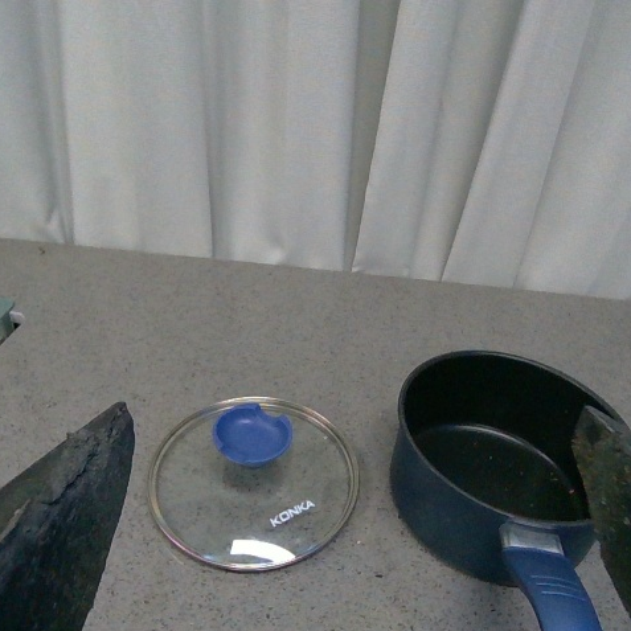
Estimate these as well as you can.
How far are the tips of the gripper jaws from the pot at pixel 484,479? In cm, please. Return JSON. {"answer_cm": 38.4}
